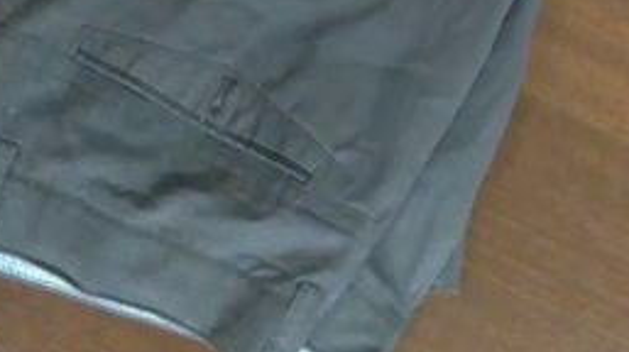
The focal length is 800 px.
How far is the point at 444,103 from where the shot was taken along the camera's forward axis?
0.39 metres

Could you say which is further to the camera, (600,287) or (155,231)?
(600,287)

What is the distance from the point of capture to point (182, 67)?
38.3 centimetres

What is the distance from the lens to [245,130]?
38.5cm

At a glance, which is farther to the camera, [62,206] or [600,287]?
[600,287]

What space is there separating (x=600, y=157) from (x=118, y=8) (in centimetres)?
27.1

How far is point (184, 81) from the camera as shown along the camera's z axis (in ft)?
1.26

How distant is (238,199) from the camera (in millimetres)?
385

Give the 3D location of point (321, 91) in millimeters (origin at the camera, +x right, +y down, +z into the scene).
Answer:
(4, -42, 390)

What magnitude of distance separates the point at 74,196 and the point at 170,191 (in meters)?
0.04

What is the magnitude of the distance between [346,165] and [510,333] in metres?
0.13

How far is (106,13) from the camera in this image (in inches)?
14.94

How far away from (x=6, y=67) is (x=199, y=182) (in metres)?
0.10

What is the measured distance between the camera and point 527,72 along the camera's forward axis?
43.9 centimetres

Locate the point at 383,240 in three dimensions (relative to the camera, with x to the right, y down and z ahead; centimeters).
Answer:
(3.5, 3.2, 40.0)

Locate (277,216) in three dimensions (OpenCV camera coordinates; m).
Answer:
(-0.016, 0.018, 0.384)

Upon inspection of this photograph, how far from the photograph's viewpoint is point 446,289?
423 mm

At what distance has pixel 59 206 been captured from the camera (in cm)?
37.7

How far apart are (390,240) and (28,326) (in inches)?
7.01

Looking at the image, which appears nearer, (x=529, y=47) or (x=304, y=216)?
(x=304, y=216)
